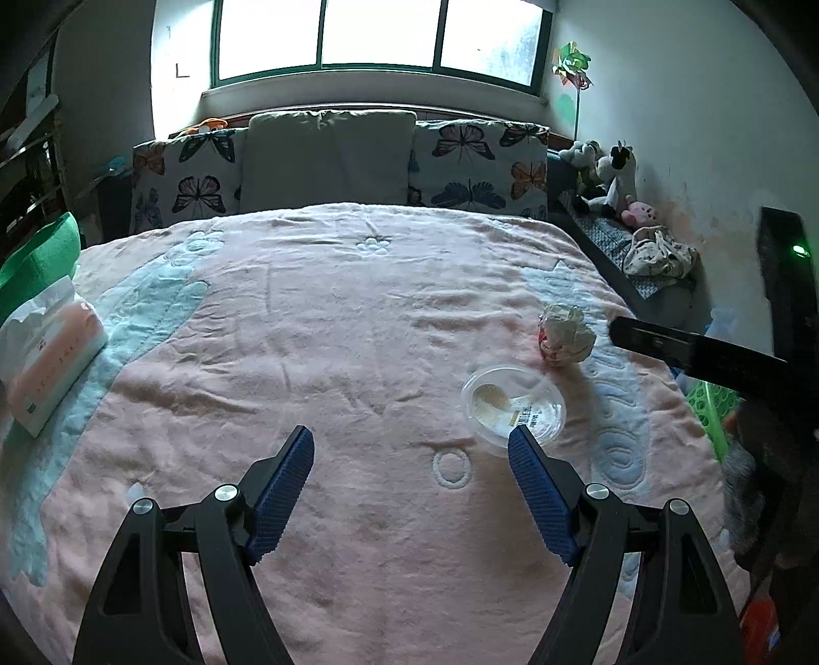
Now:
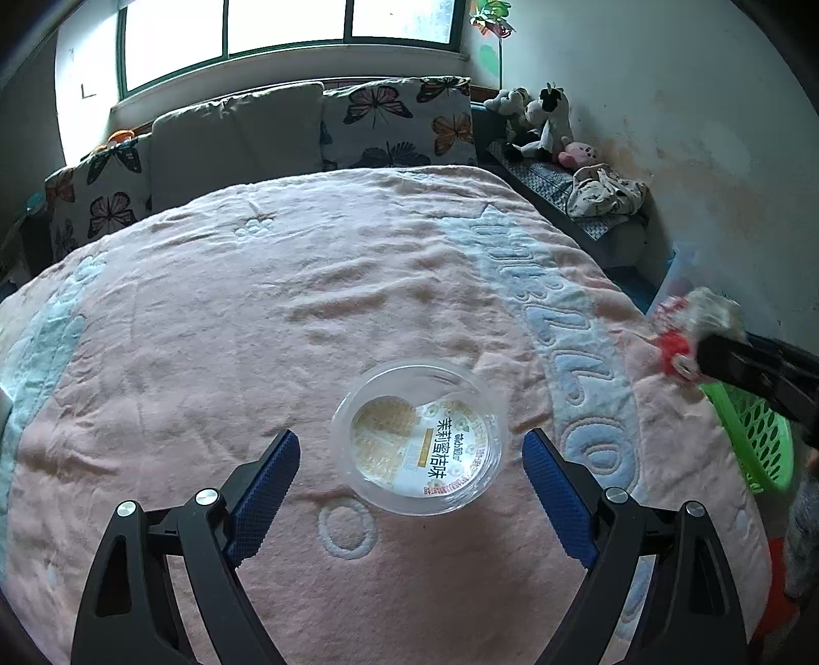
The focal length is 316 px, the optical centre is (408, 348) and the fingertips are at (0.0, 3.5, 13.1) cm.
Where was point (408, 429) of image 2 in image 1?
[504, 407]
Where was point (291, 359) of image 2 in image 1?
[418, 353]
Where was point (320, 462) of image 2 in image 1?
[439, 422]
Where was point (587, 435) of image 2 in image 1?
[611, 439]
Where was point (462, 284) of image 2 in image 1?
[537, 322]
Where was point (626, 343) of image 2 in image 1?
[649, 384]
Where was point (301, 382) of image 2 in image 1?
[426, 369]
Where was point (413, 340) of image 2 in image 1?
[504, 355]
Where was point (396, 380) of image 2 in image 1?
[497, 377]
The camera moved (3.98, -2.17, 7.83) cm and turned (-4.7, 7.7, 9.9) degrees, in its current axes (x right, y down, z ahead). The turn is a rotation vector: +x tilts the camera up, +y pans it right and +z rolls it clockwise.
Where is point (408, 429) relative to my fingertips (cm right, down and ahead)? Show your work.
Match in image 1: (504, 407)
Lens distortion: small
Without the rotation = (504, 407) rotated by (4.7, -7.7, -9.9) degrees = (465, 366)
Shift in y = 366 − 429 = -63 px
Pixels from centre = 366 − 348 = 18 px
Depth = (focal length × move down − pixels from centre × move ahead) / shift = (316 × (-2.17) − 18 × 7.83) / (-63) = (-685.72 − 140.94) / (-63) = -826.66 / (-63) = 13.1 cm
Right of the camera = (x − centre x) × depth / focal length = (408 − 408) × 13.1 / 316 = 0.0 cm
Down from the camera = (y − centre y) × depth / focal length = (429 − 348) × 13.1 / 316 = 3.4 cm
Offset = (right, down, depth) − fingertips = (0.0, 3.4, 13.1) − (0.0, 3.5, 13.1) = (0.0, -0.1, 0.0) cm
Between the fingers? yes
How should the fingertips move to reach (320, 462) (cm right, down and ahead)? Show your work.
Match in image 1: (439, 422)
Lens distortion: too large to triangulate
Depth ≈ 13.7 cm
Right of the camera ≈ -4.1 cm
Down from the camera ≈ 5.4 cm
Offset = (right, down, depth) − fingertips = (-4.1, 5.4, 13.7) − (0.0, 3.5, 13.1) = (-4.1, 1.9, 0.6) cm
Between the fingers? no
